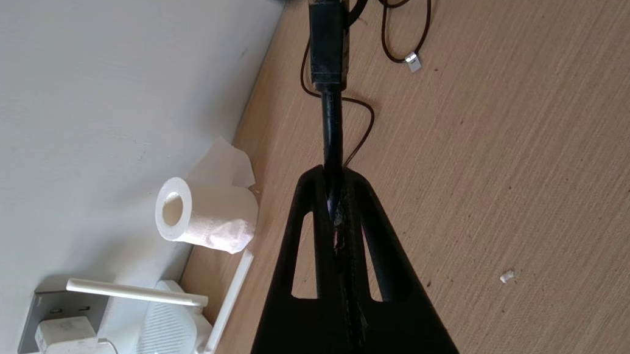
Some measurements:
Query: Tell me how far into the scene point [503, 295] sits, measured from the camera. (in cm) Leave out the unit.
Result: 30.3
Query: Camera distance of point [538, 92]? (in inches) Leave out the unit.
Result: 12.3
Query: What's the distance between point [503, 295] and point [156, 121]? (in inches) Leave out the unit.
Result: 15.9
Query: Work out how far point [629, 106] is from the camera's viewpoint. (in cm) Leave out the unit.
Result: 27.5
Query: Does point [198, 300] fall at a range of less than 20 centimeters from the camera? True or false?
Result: False.
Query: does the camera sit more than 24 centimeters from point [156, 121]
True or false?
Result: True.
